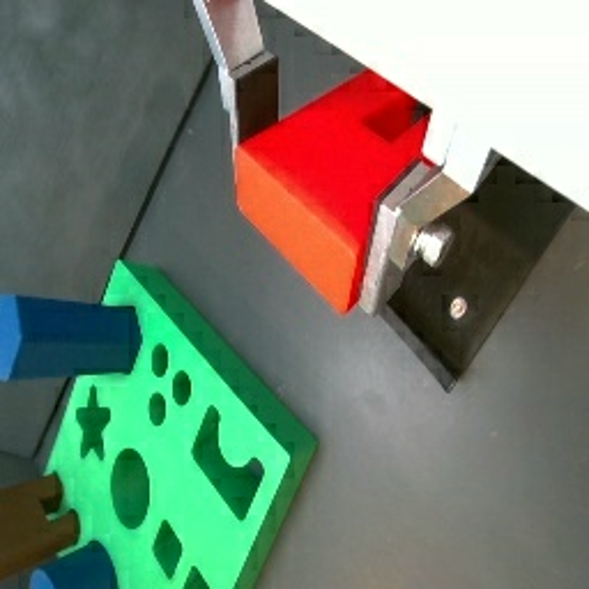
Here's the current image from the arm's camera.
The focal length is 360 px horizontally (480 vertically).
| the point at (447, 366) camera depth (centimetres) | 21.3 |
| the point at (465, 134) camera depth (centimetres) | 9.0 |
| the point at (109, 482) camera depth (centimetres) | 33.5 |
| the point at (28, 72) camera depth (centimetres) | 34.6 |
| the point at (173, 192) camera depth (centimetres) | 39.3 |
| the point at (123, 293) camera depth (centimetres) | 34.6 |
